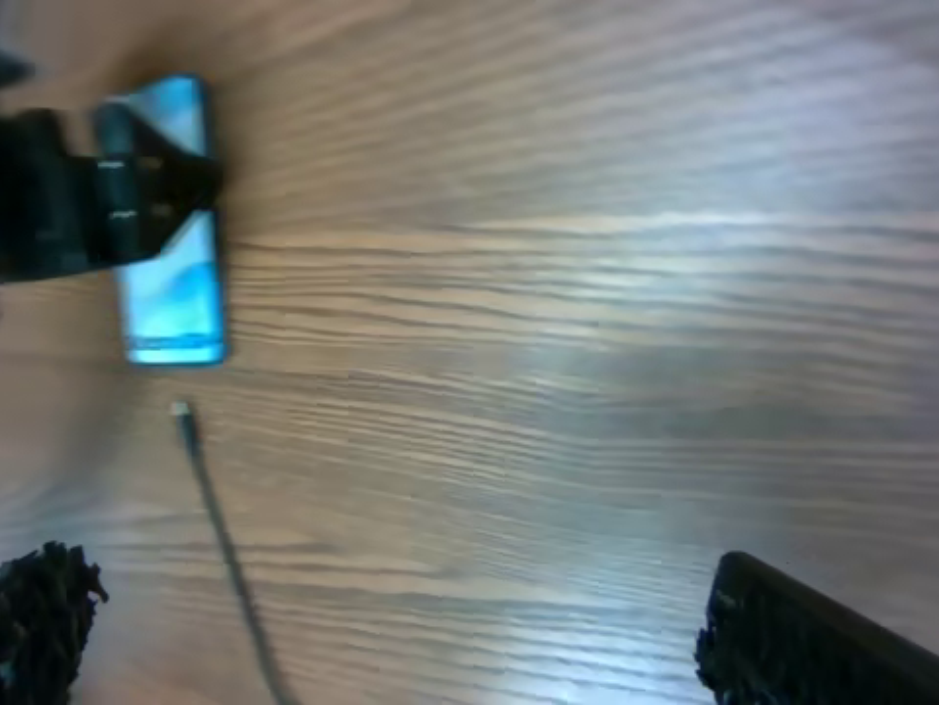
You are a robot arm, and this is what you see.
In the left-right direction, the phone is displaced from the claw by 0.133 m to the left.
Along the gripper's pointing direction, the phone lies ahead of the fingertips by 0.262 m.
